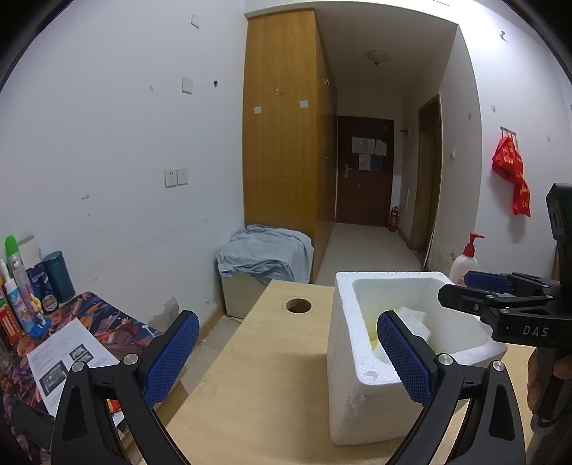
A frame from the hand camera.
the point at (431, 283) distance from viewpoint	1 ft
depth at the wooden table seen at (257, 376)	1 ft
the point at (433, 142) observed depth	7 ft
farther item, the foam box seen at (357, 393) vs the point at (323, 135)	the point at (323, 135)
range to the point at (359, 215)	13 ft
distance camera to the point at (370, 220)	13 ft
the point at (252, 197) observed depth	6 ft
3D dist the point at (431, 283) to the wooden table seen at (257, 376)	1 ft
